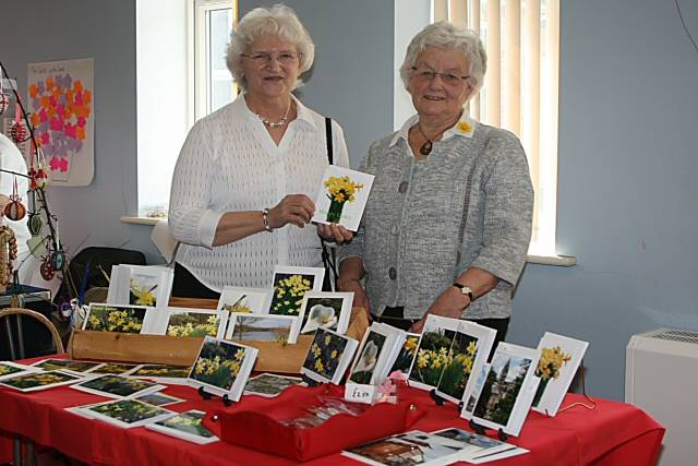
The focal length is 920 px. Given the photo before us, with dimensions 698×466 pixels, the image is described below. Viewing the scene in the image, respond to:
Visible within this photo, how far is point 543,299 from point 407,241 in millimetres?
1373

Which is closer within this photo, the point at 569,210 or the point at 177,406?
the point at 177,406

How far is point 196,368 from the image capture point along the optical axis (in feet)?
6.61

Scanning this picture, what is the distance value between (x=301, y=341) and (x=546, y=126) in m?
1.90

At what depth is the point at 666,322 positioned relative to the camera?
10.6ft

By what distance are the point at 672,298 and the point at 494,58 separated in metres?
1.28

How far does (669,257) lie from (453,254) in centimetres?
119

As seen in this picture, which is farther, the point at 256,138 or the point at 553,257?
the point at 553,257

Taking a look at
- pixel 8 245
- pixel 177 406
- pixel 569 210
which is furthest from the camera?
pixel 569 210

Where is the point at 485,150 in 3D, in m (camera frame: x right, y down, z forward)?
(0.36, -0.22, 2.40)

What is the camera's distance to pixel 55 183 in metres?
6.36

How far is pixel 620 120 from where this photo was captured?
331 cm

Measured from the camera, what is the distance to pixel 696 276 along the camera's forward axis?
10.3 feet

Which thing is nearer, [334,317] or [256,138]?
[334,317]

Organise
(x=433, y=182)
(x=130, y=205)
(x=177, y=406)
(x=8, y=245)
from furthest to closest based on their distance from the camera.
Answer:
1. (x=130, y=205)
2. (x=8, y=245)
3. (x=433, y=182)
4. (x=177, y=406)

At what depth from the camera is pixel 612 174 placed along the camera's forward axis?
3350mm

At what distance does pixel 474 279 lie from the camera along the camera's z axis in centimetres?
229

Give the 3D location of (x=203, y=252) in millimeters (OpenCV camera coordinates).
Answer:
(-416, 56, 2623)

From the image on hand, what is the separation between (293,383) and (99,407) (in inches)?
17.2

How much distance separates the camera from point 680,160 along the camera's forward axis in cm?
316

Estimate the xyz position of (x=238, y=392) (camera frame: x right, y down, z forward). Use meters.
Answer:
(-0.23, 0.34, 1.94)

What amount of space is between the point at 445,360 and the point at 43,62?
5.16 metres

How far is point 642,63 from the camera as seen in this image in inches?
128
